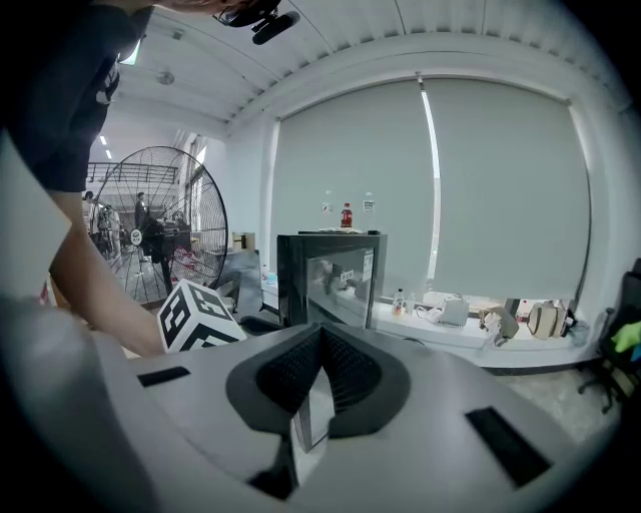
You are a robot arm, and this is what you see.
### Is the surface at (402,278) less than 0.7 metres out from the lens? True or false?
false

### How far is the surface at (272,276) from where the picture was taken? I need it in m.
1.849 metres

